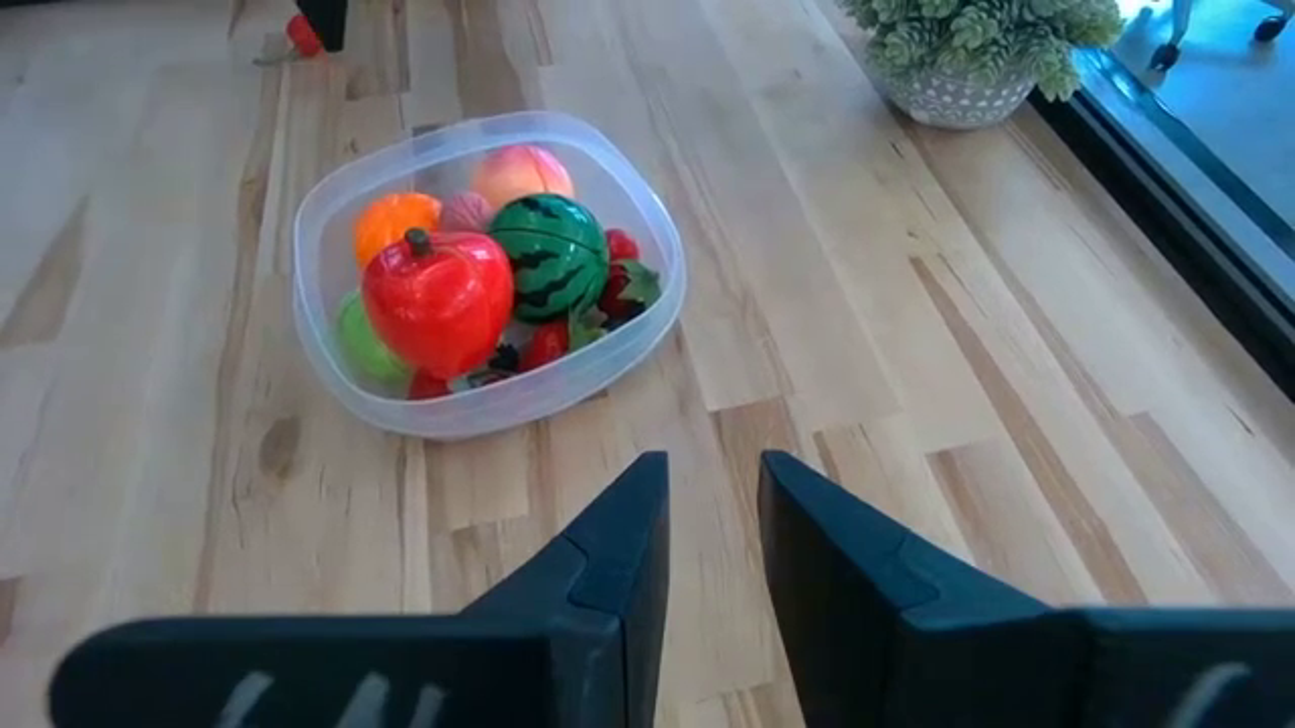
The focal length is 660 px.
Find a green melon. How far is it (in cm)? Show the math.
Location: (547, 231)
Edge pixels: (535, 195), (569, 309)
Apparent size = √((569 - 535)² + (309 - 195)²) = 119 px
Actual size ≈ 5.3 cm
Depth = focal length · actual size / apparent size = 660 · 5.3 / 119 = 29.4 cm
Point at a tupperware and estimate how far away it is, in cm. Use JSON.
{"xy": [429, 162], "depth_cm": 34.9}
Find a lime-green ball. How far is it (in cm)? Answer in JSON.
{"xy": [371, 356], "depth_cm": 28.5}
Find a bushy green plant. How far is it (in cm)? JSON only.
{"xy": [978, 39], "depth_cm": 34.0}
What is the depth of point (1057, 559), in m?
0.275
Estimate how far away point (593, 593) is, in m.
0.062
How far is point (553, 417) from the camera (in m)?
0.311
